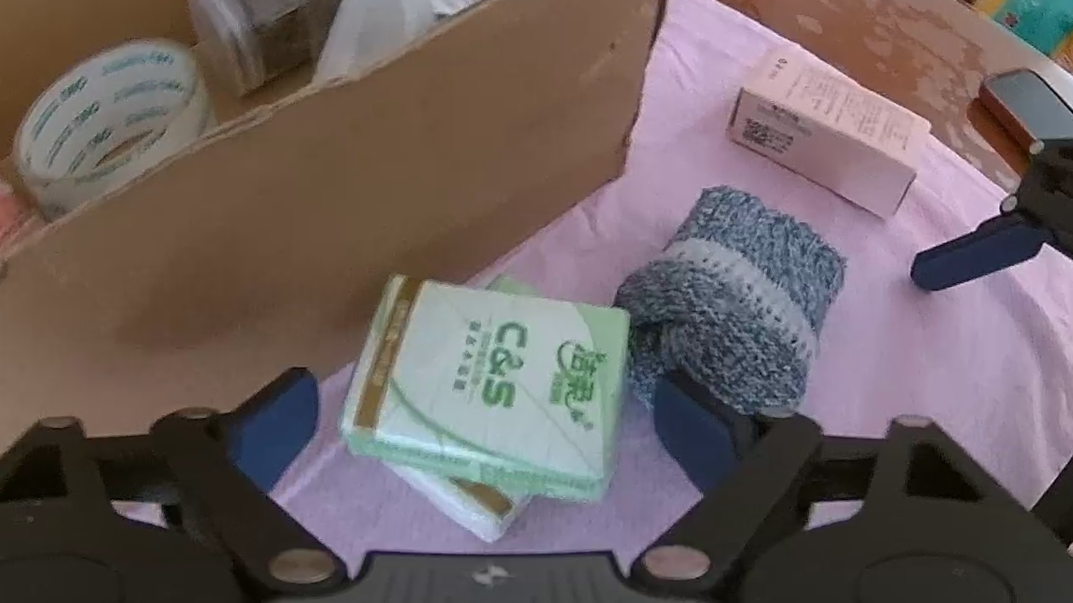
Would a person facing the camera need to reach to their right to get the tape roll?
Answer: yes
Would cropping away the right half of the photo leave the tape roll in it?
Answer: yes
After a pan to centre the pink cloth at 1015,356 that goes twice as far as needed, on which side of centre does the pink cloth at 1015,356 end up, right or left?
Answer: left
